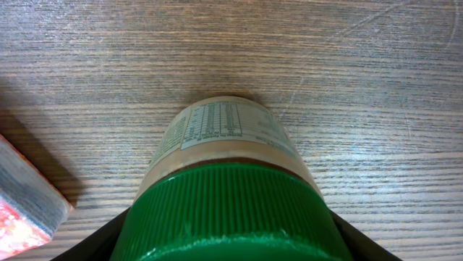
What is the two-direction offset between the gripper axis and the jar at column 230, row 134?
Correction is 0.1 centimeters to the right and 3.7 centimeters up.

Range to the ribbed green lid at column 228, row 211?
Close to 5.5 centimeters.

